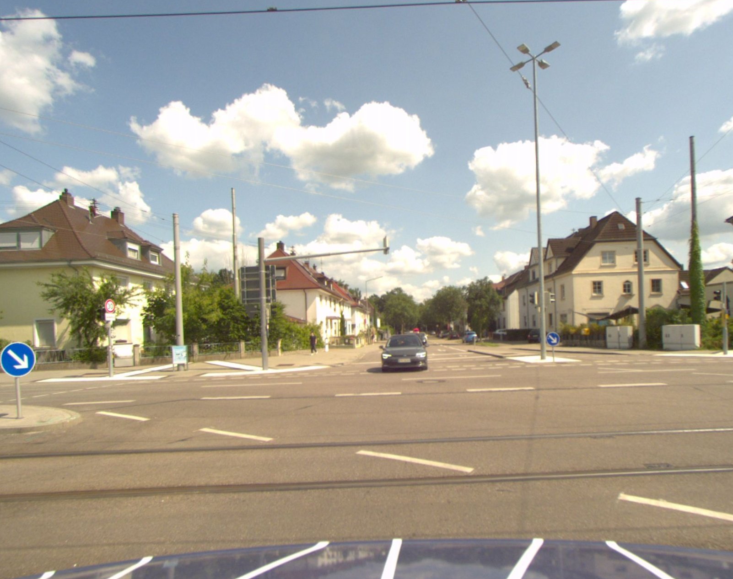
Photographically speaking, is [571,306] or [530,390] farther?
[571,306]

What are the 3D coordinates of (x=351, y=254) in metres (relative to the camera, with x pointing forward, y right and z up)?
(20.62, -0.65, 1.65)

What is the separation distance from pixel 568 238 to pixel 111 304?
45303 millimetres

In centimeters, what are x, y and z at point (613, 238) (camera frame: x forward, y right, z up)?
(4048, 2479, 504)

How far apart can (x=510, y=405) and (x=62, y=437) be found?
772 centimetres

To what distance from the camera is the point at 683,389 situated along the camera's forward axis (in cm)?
828

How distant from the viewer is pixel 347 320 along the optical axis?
62479 mm

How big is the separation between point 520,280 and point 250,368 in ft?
191

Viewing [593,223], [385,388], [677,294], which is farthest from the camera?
[593,223]

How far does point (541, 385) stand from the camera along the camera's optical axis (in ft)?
32.1

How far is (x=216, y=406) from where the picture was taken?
908 centimetres

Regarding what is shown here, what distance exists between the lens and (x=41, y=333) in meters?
26.4

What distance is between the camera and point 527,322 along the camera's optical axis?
58650mm

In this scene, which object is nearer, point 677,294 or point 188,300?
point 188,300

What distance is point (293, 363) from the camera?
954 inches

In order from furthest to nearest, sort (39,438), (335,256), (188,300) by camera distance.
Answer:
(188,300) > (335,256) > (39,438)

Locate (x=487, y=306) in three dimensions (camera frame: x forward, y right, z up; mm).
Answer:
(49924, 14892, -2105)

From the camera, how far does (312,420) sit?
7514 millimetres

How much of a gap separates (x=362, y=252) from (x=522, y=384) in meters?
12.0

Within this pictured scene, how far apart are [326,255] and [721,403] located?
53.7 feet

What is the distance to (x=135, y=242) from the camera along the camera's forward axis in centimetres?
3188

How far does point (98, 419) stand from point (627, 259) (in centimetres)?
4521
